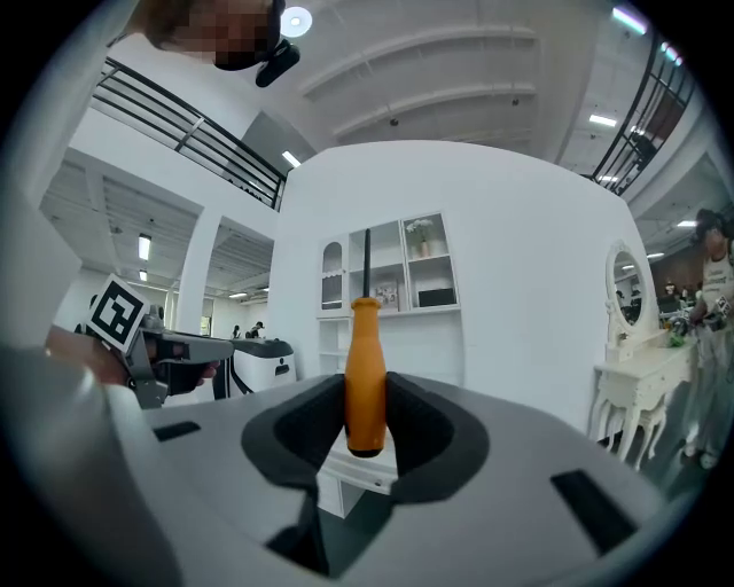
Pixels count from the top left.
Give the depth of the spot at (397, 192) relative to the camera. 1.4 m
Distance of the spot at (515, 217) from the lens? 1.0 m
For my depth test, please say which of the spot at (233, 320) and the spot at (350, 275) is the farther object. the spot at (233, 320)
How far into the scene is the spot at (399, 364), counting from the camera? 1.2 m
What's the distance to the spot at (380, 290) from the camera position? 1.2 m
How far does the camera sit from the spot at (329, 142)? 3.3 m
